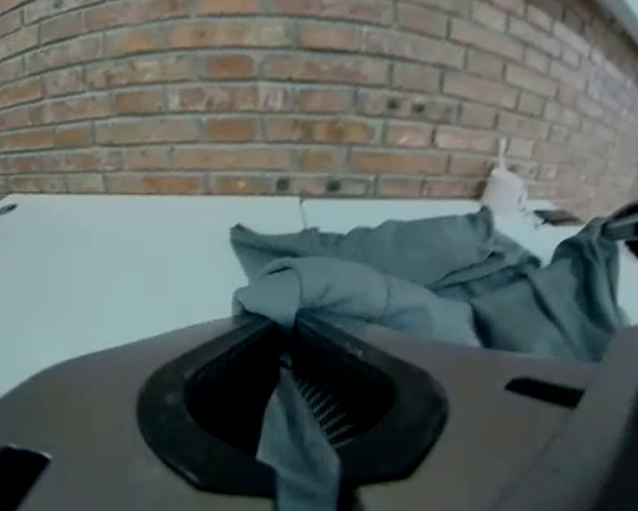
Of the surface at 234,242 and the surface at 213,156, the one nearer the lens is the surface at 234,242.
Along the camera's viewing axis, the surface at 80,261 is 26.9 cm out.
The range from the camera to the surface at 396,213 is 50.4 cm.
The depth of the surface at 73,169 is 36.1 cm.
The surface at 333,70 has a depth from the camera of 35.8 cm.
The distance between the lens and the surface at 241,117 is 38.1 cm.
